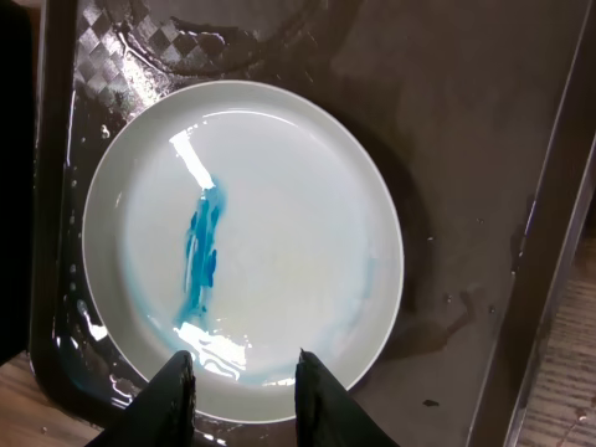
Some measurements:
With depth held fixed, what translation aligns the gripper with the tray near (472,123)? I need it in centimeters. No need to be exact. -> 10 centimeters to the right, then 4 centimeters up
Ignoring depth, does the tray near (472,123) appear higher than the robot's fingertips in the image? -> yes
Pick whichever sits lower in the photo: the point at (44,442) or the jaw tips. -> the point at (44,442)
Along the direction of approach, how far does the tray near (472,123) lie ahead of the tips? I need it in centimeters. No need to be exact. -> ~12 centimeters
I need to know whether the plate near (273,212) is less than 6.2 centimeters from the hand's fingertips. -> no
